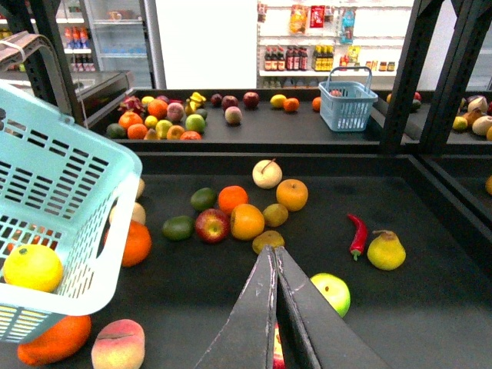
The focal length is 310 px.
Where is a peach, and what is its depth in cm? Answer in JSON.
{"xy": [118, 344], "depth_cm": 43.7}
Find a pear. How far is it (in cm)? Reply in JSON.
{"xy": [387, 250], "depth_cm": 61.7}
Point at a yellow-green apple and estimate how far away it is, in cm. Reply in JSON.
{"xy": [333, 292], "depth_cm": 52.0}
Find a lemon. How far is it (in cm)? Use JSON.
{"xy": [31, 267], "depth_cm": 41.4}
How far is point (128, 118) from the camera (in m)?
1.254
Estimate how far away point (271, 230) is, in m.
0.695
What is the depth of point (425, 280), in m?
0.615
